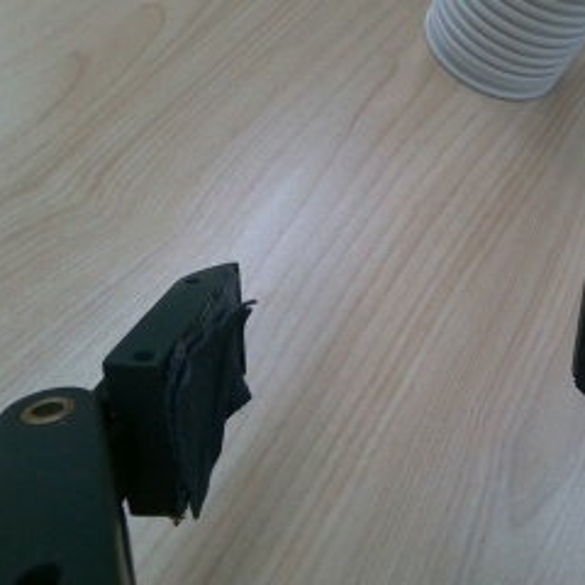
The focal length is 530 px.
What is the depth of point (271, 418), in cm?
16.2
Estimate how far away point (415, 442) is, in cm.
17.0
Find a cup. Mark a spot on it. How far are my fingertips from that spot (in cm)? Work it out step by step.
Where the fingertips would meet: pixel (405, 302), depth ~ 11.2 cm
Cup: pixel (508, 42), depth ~ 22.6 cm
Ahead = object depth - fingertip depth = 22.6 - 11.2 = 11.4 cm
Right of the fingertips ~ 5.4 cm
Down from the fingertips ~ -10.9 cm
Distance = sqrt(ahead**2 + right**2 + down**2) = sqrt(11.4**2 + 5.4**2 + (-10.9)**2) = 16.7 cm
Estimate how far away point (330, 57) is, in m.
0.23
